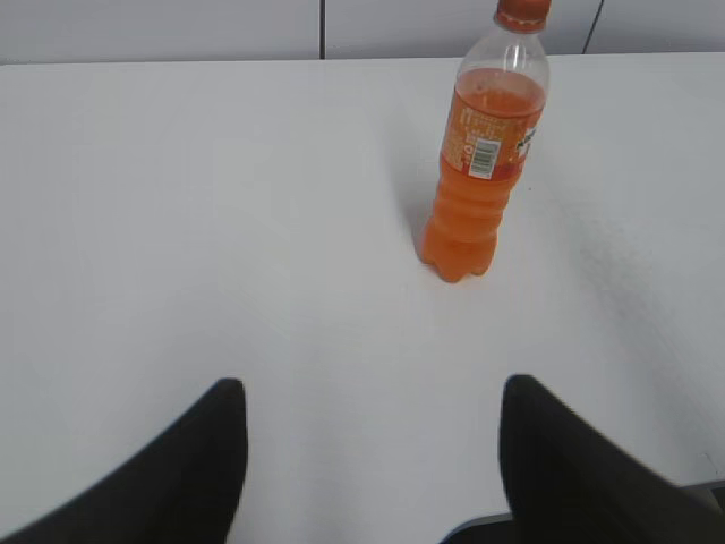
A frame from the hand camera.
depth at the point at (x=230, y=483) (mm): 100
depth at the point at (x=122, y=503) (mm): 73
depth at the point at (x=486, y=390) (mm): 353
